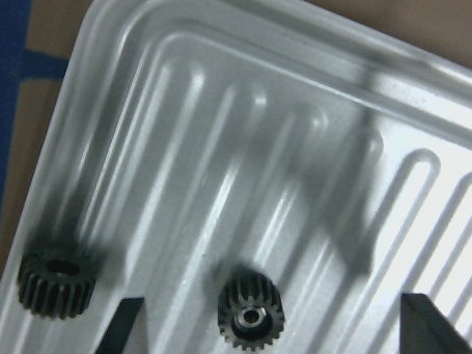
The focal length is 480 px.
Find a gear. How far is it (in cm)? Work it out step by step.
Position in the image: (250, 314)
Endpoints: (239, 272), (258, 347)
Size in the image = sqrt((258 - 239)^2 + (347 - 272)^2) = 77 px
True size ≈ 2.4 cm
Depth = focal length * true size / size in the image = 480 * 2.4 / 77 = 15.0 cm
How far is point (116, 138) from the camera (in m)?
0.148
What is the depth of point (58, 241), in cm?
15.4
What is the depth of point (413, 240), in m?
0.159
